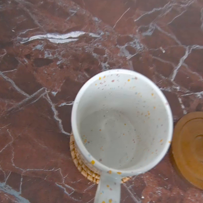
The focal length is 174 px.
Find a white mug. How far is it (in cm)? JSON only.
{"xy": [119, 127], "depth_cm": 23.9}
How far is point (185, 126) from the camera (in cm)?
26.3
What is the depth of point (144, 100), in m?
0.184
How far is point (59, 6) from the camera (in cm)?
29.7
